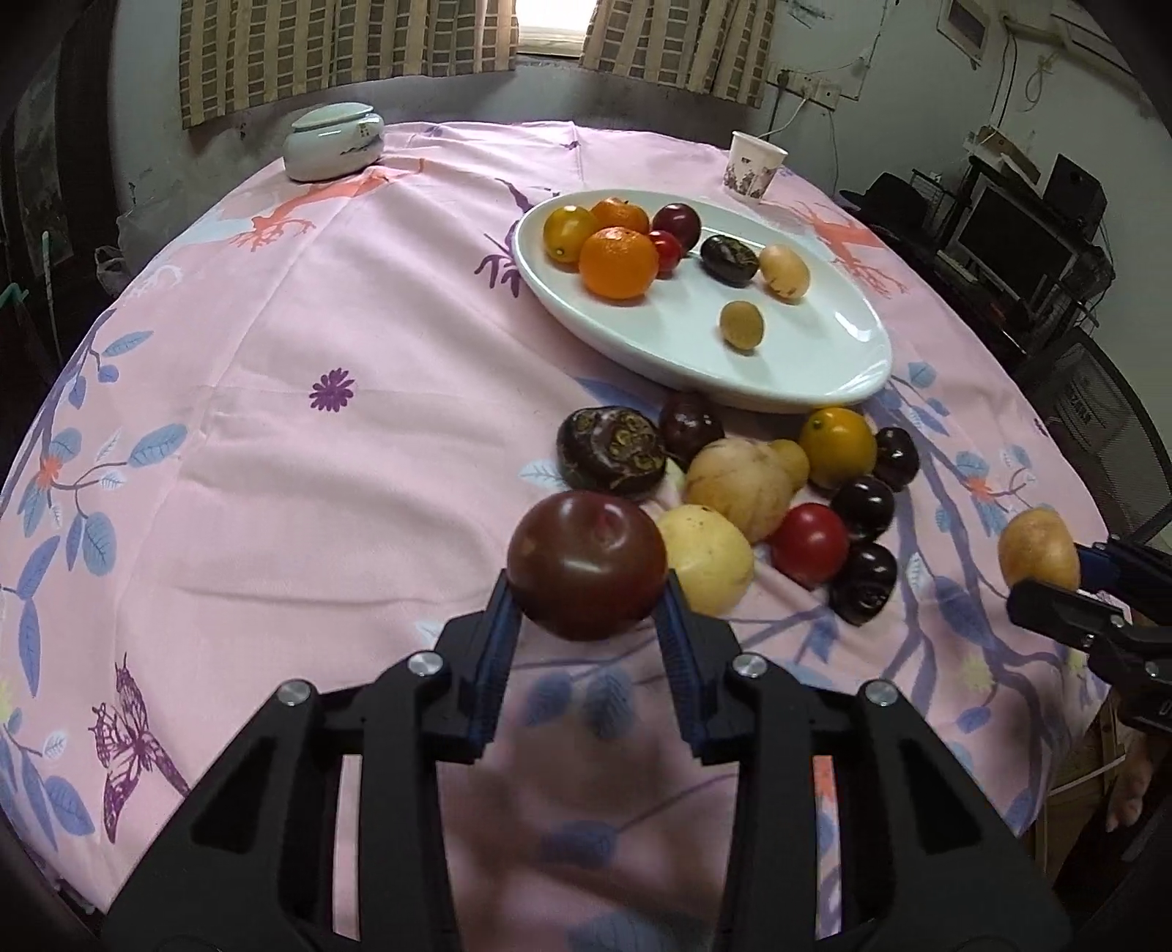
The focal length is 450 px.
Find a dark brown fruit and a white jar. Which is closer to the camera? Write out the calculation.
Dark brown fruit: at (587, 556), depth ≈ 9.8 cm
White jar: at (335, 140), depth ≈ 36.0 cm
Depths: 9.8 < 36.0
Answer: dark brown fruit
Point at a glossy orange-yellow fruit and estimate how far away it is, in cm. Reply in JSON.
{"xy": [620, 259], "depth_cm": 23.2}
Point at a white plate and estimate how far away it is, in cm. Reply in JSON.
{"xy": [824, 351], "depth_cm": 26.4}
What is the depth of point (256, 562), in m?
0.134
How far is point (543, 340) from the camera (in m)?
0.228
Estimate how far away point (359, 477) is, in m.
0.166
